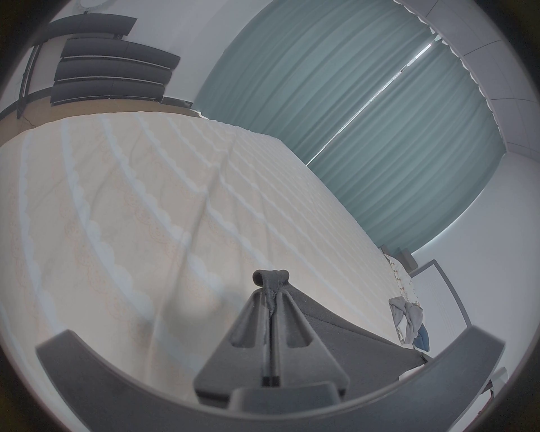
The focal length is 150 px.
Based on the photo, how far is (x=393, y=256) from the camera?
4.725ft

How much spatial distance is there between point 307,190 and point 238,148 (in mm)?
345

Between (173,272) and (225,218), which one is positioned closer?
(173,272)

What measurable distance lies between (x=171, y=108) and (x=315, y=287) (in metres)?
2.086

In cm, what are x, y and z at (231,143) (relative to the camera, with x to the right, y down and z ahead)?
(-11.8, -22.3, 41.4)

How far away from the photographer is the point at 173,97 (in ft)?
4.033

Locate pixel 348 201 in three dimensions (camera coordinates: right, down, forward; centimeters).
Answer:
(81.1, -15.3, 138.2)

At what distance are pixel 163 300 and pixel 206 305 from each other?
0.044 metres

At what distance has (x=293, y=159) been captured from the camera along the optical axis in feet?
3.041

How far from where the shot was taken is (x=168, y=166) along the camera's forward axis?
0.674ft

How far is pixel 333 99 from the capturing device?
41.51 inches

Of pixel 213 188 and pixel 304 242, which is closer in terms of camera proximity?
pixel 213 188

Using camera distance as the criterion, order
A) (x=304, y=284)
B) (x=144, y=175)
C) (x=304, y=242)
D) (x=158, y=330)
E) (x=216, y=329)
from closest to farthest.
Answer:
(x=158, y=330)
(x=216, y=329)
(x=144, y=175)
(x=304, y=284)
(x=304, y=242)

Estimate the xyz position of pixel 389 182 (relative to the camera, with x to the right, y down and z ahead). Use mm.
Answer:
(1177, -325, 1159)

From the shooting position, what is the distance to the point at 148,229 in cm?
13.2

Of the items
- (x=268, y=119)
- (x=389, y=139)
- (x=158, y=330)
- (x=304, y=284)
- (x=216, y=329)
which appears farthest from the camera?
(x=268, y=119)

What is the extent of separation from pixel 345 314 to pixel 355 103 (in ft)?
5.151

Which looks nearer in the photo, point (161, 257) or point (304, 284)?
point (161, 257)

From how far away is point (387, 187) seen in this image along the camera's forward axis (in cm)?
118.2

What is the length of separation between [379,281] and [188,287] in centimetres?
81.8

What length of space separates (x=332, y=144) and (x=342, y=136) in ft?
0.423

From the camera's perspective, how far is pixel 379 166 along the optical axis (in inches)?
44.85

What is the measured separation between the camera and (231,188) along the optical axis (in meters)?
0.282
